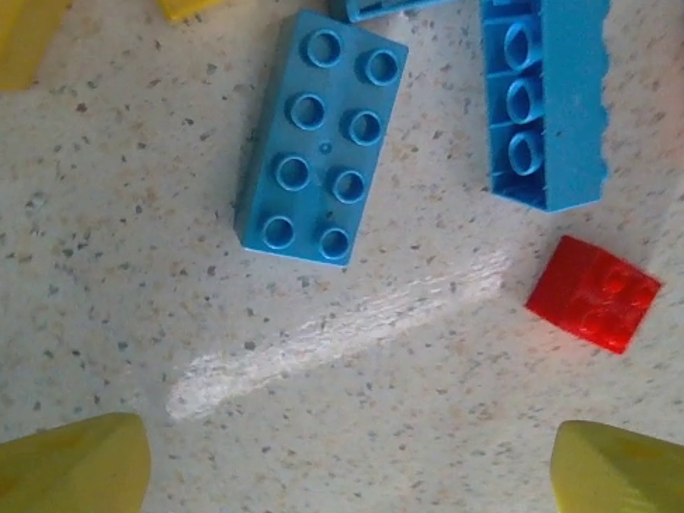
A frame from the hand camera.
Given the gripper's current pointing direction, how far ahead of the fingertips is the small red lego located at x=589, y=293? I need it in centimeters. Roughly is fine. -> 9cm from the fingertips.
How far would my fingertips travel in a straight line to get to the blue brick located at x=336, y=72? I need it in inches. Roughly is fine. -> My estimate: 4in.
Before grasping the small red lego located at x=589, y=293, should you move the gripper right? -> Yes
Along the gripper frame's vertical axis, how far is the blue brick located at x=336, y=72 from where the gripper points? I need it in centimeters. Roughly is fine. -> Move 5cm up.
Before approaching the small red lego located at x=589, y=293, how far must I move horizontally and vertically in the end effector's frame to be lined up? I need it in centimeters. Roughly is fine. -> You'd move 8cm right and 3cm down.
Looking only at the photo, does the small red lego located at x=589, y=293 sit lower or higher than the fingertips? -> In the photo, the small red lego located at x=589, y=293 appears higher than the fingertips.
